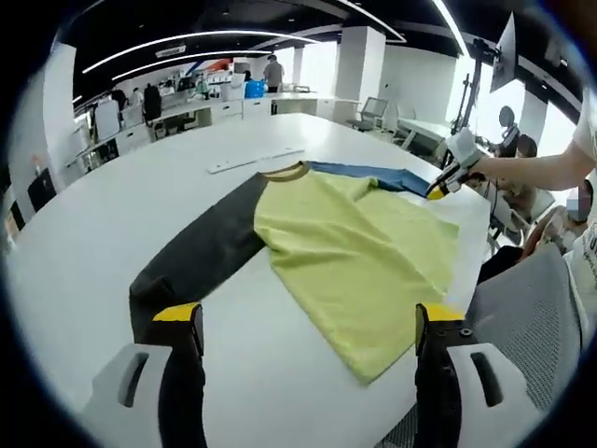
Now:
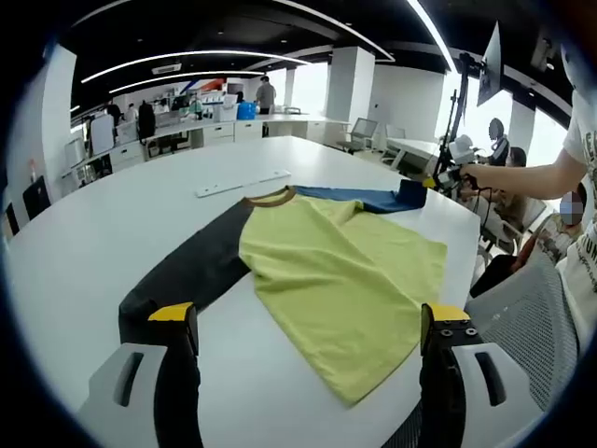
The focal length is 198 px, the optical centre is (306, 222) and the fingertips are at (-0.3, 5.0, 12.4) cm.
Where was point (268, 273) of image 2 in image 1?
[284, 246]
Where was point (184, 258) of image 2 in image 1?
[197, 233]
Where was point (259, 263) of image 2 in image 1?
[275, 237]
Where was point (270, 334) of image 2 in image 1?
[287, 308]
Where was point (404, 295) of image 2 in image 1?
[420, 273]
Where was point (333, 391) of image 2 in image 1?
[349, 368]
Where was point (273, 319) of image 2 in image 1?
[290, 294]
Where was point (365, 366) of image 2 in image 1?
[381, 343]
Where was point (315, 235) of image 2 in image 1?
[331, 210]
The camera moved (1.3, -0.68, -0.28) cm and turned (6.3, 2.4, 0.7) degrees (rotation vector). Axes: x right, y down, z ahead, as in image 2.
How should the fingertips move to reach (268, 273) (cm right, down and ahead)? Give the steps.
Match in image 1: (284, 246)
Lens distortion: small
With the camera's turn undone = (284, 246) rotated by (-6.3, -2.4, -0.7) degrees = (275, 269)
Shift in x = 275 - 268 = 7 px, too small to triangulate
Estimated depth ≈ 26.7 cm
Right of the camera ≈ -5.4 cm
Down from the camera ≈ 7.0 cm
Offset = (right, down, depth) - fingertips = (-5.4, 7.0, 26.7) - (-0.3, 5.0, 12.4) = (-5.1, 2.0, 14.3) cm
Between the fingers? no
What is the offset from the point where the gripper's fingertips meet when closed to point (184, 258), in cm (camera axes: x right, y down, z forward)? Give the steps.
Match in image 1: (197, 233)
Lens distortion: too large to triangulate
Estimated depth ≈ 27.4 cm
Right of the camera ≈ -20.0 cm
Down from the camera ≈ 5.8 cm
Offset = (right, down, depth) - fingertips = (-20.0, 5.8, 27.4) - (-0.3, 5.0, 12.4) = (-19.7, 0.8, 15.0) cm
Between the fingers? no
